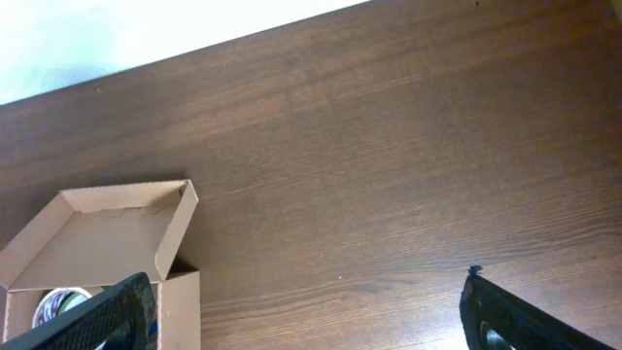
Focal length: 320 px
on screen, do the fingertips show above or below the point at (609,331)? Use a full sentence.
The fingertips appear above the point at (609,331) in the frame.
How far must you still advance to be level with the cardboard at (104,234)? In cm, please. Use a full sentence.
The forward offset of the cardboard at (104,234) from the gripper's fingertips along the gripper's pointing direction is 27.5 cm.
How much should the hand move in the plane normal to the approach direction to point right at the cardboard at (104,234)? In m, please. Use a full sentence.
To line the gripper up with the cardboard at (104,234) in its own frame, it should move 0.276 m to the left and 0.178 m down.
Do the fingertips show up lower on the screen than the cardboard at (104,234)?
Yes.
